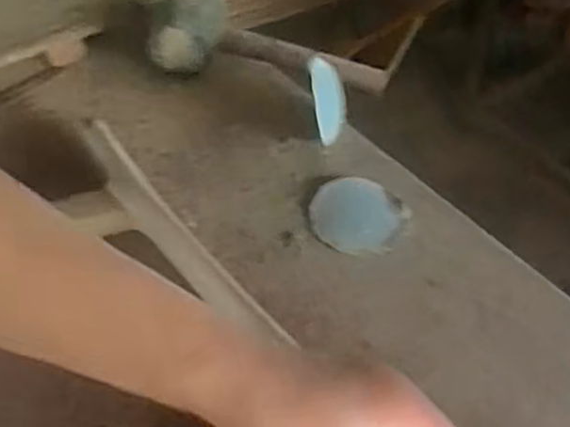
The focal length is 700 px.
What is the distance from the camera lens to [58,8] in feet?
3.287

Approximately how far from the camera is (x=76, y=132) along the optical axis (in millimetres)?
840

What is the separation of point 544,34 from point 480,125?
365mm

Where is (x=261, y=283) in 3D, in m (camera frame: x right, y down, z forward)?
(-0.024, 0.076, 0.761)

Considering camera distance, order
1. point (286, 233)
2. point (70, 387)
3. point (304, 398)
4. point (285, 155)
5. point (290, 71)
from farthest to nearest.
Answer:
point (290, 71)
point (285, 155)
point (286, 233)
point (70, 387)
point (304, 398)

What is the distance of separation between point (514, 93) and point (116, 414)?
142.6 cm

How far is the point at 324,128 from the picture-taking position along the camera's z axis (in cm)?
88.9

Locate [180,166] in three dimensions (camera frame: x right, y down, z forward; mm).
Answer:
(-131, -61, 906)

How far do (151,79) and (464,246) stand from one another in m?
0.482

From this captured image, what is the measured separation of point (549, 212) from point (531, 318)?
3.739ft

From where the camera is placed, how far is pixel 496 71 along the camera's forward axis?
1.757 m

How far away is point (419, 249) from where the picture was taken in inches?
31.01

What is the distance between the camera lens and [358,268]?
77.8 centimetres

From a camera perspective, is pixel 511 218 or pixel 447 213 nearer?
pixel 447 213

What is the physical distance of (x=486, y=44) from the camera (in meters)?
1.709

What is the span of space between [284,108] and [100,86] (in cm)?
25.6

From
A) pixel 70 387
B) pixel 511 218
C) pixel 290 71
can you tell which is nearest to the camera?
pixel 70 387

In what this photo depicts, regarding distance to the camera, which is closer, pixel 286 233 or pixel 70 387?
pixel 70 387

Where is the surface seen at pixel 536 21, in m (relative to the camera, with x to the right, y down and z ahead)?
(0.539, -0.413, 1.452)

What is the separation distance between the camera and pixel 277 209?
835mm

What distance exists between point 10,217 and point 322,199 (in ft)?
1.669

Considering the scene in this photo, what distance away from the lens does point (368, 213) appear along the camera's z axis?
808mm

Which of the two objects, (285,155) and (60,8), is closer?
(285,155)
